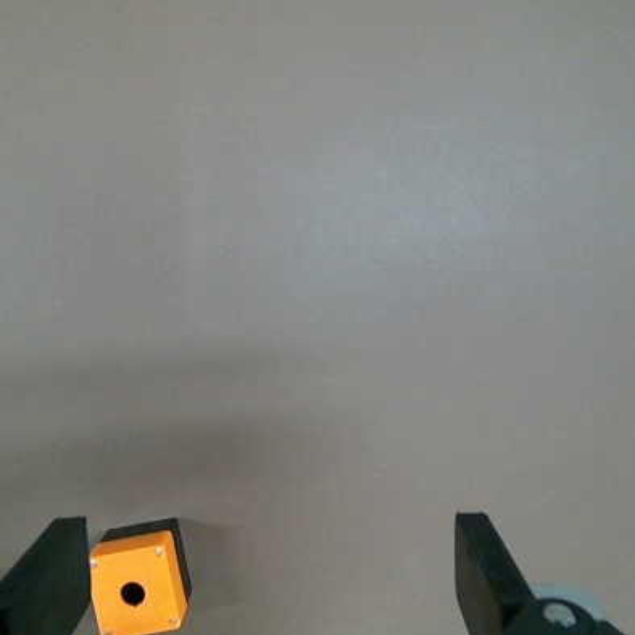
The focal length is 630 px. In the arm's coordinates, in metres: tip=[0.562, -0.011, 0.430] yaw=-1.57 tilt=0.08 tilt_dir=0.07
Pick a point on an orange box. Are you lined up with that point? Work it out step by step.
Orange box: at (139, 566)
Where the gripper would land: (300, 347)
Gap right in the image: about -0.144 m
Gap up in the image: about -0.186 m
Image right, in the arm's axes = (cos(yaw), sin(yaw)) = (cos(-1.57), sin(-1.57)) = (0.001, -1.000)
Image up, in the arm's axes = (-sin(yaw), cos(yaw)) = (1.000, 0.001)
Move = gap right * image right + gap up * image up = -0.144 * (0.001, -1.000) + (-0.186) * (1.000, 0.001) = (-0.186, 0.144) m
New position = tip + move = (0.562, -0.011) + (-0.186, 0.144) = (0.376, 0.133) m
Length of the move = sqrt((-0.186)^2 + 0.144^2) = 0.235 m
Lined up (within 0.02 m)? 0.235 >= 0.02, so no
